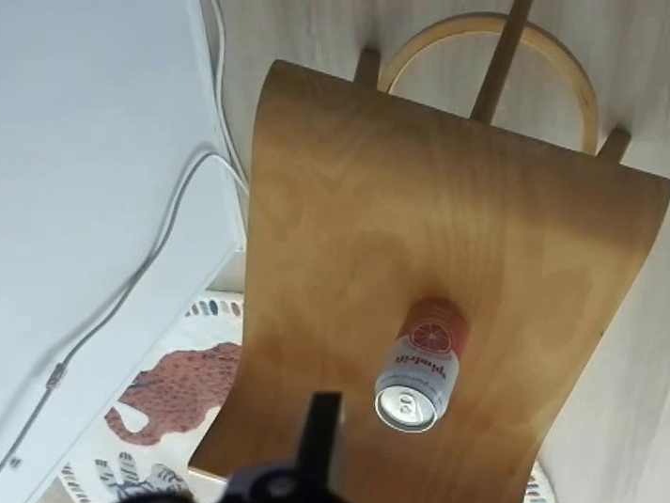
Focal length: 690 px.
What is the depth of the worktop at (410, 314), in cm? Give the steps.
Real size ≈ 34.3 cm
Opposite edges: (247, 261), (581, 371)
Apparent size = √((581 - 247)² + (371 - 261)²) = 352 px
Distance = focal length × real size / apparent size = 690 × 34.3 / 352 = 67.2 cm
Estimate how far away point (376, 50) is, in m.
1.164
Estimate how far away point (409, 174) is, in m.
0.593
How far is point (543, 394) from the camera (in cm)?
70.5
